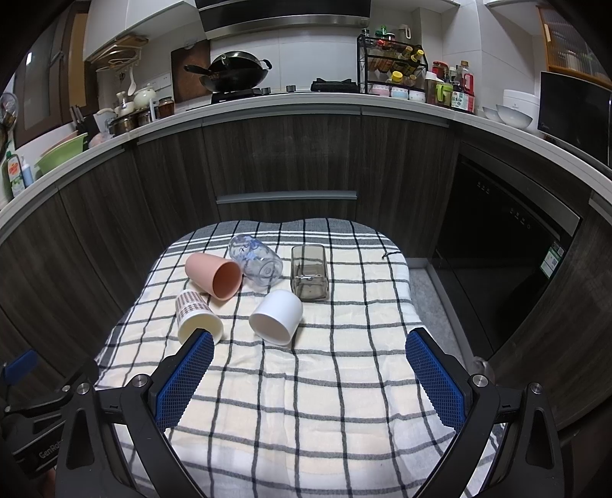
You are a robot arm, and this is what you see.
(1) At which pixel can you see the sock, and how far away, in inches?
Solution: No sock in view, so I can't say.
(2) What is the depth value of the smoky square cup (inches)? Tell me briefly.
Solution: About 14.9 inches from the camera.
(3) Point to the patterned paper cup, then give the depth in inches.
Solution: <197, 316>, 11.8 inches
